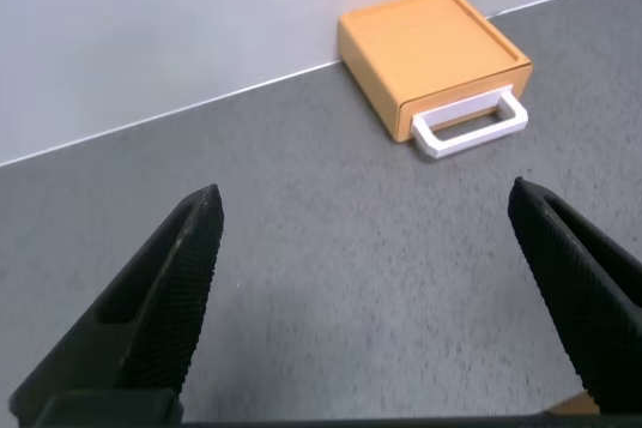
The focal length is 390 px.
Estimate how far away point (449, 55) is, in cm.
53.0
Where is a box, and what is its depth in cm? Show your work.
Location: (429, 56)
Edges: (367, 94), (512, 44)
Span in the image = √((512 − 367)² + (94 − 44)²) = 153 px
Physical span ≈ 20.8 cm
Distance = focal length × physical span / span in the image = 390 × 20.8 / 153 = 53.0 cm
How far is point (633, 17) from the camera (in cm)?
66.7
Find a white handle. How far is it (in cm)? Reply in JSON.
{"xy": [495, 98], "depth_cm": 52.6}
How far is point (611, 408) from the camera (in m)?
0.075
